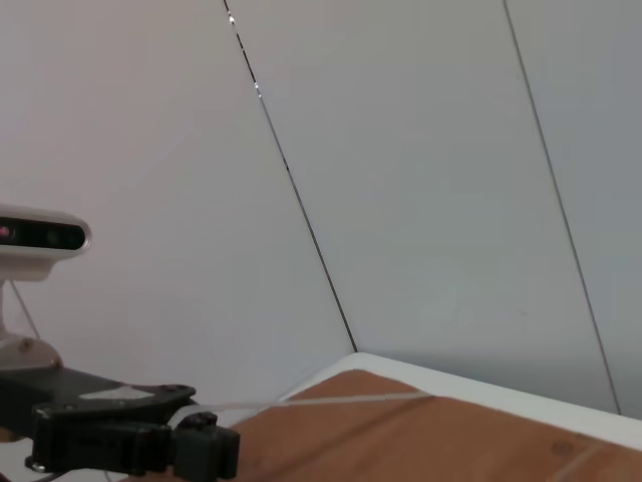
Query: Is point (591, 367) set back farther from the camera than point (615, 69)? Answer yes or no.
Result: Yes
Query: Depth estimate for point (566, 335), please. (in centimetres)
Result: Point (566, 335) lies at roughly 71.0 cm from the camera.
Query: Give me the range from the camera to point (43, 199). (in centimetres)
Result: In camera coordinates, point (43, 199) has a depth of 78.3 cm.
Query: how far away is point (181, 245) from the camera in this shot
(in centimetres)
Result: By my estimate, point (181, 245) is 88.3 cm from the camera.
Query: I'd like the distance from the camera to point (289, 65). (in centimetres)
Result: From where the picture was taken, point (289, 65) is about 87.6 cm away.
